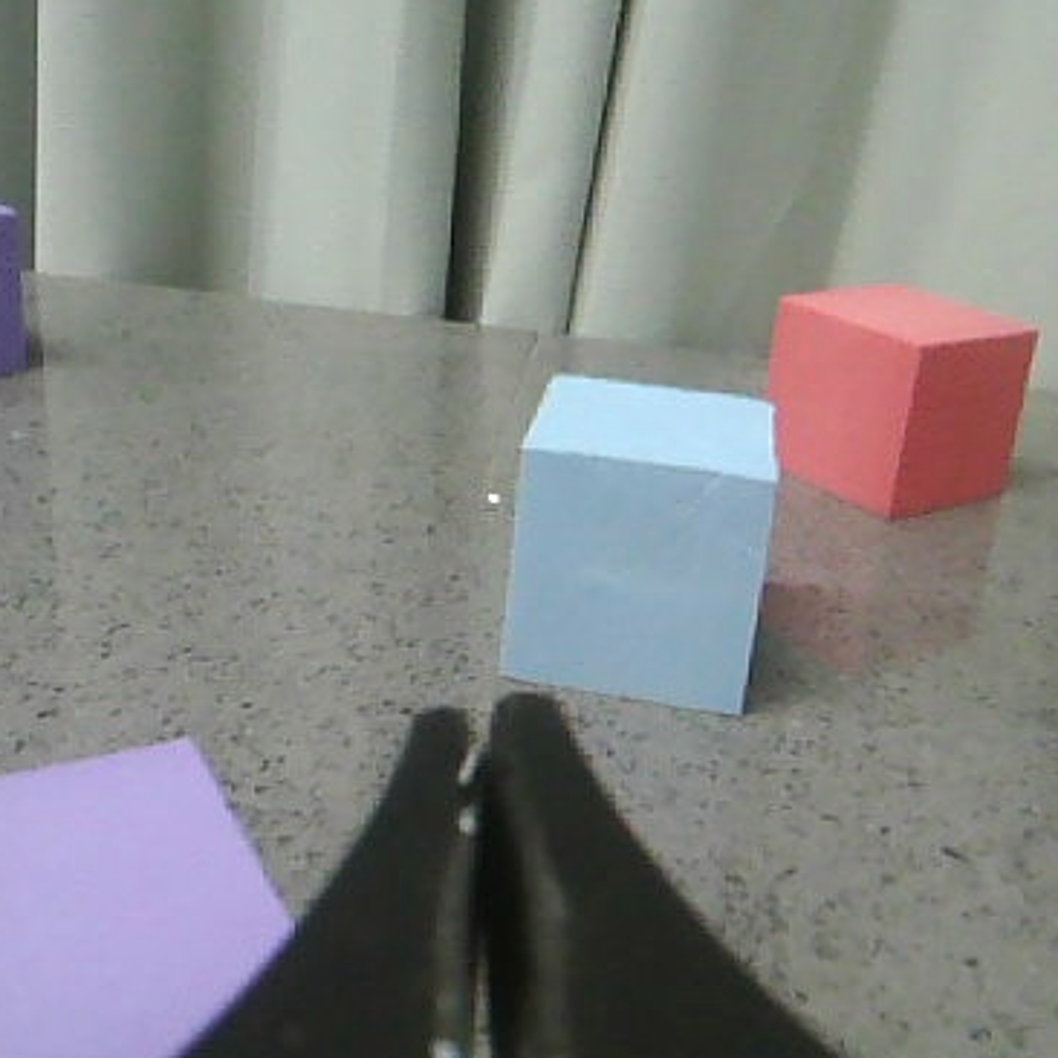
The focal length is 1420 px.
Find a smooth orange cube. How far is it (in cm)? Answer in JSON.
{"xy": [891, 380], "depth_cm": 45.8}
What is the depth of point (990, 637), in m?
0.39
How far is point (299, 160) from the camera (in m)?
0.65
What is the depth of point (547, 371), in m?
0.59
